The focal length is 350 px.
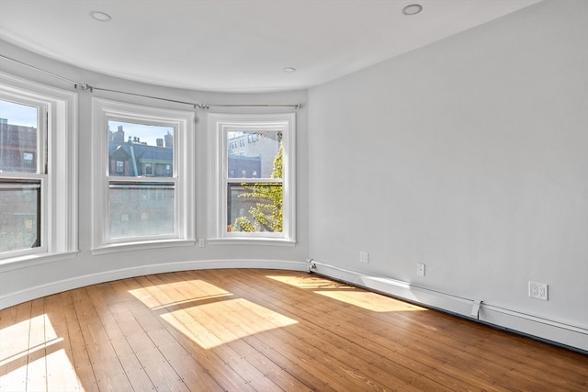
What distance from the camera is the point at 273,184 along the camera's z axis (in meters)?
4.96

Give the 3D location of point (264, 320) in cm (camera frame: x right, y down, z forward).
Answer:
(-25, 106, 297)

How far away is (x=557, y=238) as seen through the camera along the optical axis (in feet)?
8.23

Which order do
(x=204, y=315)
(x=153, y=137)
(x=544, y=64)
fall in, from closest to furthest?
1. (x=544, y=64)
2. (x=204, y=315)
3. (x=153, y=137)

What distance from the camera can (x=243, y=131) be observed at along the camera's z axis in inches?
199

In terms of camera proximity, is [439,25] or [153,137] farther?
[153,137]

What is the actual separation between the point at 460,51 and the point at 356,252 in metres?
2.29

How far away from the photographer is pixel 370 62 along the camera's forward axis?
12.4 feet

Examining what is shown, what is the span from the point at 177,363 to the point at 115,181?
9.33 ft

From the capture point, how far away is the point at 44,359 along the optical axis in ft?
7.48

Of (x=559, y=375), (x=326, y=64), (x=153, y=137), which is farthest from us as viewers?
(x=153, y=137)

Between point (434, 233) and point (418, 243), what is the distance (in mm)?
197

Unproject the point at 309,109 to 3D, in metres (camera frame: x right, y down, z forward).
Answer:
(0.21, -1.17, 4.72)

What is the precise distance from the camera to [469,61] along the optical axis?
299 centimetres

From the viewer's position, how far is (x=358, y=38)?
10.4 ft

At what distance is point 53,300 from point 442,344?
3588 mm

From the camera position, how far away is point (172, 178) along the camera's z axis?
15.6 ft

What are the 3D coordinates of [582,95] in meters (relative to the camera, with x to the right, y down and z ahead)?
(1.97, -0.69, 2.38)

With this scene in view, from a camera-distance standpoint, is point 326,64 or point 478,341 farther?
point 326,64

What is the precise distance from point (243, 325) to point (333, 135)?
2.51 metres

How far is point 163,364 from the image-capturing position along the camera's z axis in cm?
221

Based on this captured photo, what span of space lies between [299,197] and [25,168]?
122 inches

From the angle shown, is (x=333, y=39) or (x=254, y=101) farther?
(x=254, y=101)
